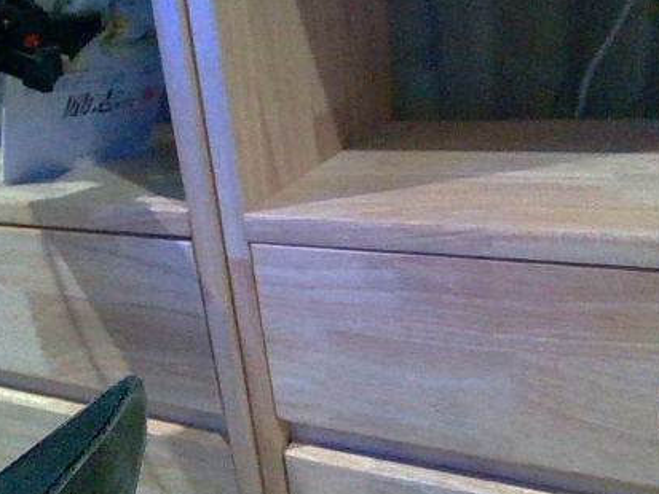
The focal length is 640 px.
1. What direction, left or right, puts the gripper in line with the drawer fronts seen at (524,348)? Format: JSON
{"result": "right"}
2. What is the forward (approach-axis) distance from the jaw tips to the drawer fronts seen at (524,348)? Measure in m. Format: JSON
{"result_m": 0.200}
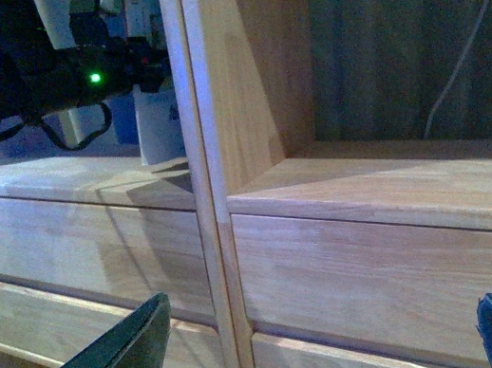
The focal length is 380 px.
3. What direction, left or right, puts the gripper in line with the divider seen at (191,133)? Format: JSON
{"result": "left"}
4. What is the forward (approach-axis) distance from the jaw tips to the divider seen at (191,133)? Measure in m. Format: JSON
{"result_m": 0.278}
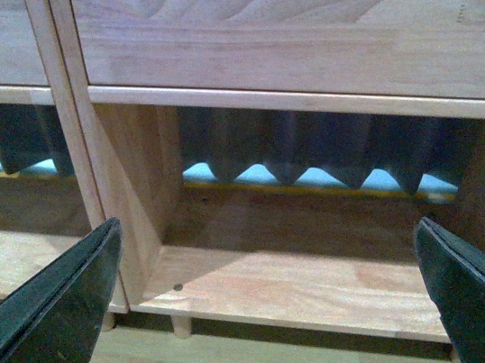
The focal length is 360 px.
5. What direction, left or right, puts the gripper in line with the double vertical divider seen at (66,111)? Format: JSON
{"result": "left"}
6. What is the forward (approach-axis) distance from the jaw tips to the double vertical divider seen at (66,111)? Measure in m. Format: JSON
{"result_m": 0.265}
